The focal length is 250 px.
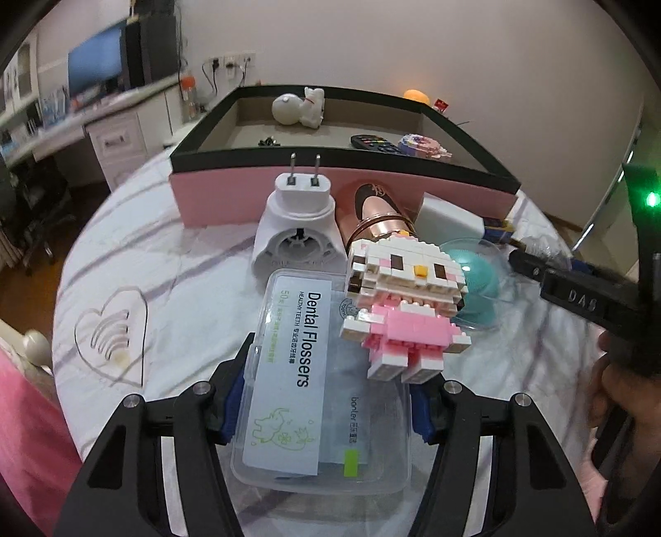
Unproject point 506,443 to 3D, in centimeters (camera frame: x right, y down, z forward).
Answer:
(5.6, 5.2, 4.9)

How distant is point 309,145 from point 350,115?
0.115 metres

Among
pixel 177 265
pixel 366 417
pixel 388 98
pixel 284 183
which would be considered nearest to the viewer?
pixel 366 417

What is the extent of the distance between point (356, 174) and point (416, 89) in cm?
139.4

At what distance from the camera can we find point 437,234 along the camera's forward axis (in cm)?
16.4

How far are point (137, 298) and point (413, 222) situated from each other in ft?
0.620

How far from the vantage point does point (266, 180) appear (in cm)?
15.2

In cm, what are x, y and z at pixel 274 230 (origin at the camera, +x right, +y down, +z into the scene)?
(-2.7, -2.2, 13.2)

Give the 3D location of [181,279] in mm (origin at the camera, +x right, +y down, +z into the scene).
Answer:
(-88, 4, 139)

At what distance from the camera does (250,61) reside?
923mm

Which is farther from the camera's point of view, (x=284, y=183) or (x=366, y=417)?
(x=284, y=183)

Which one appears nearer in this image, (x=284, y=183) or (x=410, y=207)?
(x=284, y=183)

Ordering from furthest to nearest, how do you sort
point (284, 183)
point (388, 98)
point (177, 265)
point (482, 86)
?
point (482, 86) > point (388, 98) > point (177, 265) > point (284, 183)

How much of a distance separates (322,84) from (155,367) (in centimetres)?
140.2

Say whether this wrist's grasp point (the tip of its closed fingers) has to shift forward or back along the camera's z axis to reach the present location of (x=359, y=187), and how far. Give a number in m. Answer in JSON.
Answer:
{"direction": "forward", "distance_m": 0.029}

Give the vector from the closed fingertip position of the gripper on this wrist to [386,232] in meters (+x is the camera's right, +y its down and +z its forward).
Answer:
(0.033, -0.056, 0.001)

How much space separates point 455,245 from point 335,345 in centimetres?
12.3

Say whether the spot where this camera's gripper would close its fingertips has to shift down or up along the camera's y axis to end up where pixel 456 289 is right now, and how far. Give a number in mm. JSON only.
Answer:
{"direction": "up", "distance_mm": 29}

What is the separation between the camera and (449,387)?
72 mm

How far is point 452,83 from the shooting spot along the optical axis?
1004 mm

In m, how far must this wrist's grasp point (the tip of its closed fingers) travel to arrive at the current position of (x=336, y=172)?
0.101

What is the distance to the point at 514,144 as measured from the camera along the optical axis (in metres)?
1.238

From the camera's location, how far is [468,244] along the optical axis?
0.518 ft

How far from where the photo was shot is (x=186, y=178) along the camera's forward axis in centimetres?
14.0

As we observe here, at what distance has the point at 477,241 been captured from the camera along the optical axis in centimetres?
15.4

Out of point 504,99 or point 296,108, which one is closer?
point 296,108

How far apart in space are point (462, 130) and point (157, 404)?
351 mm
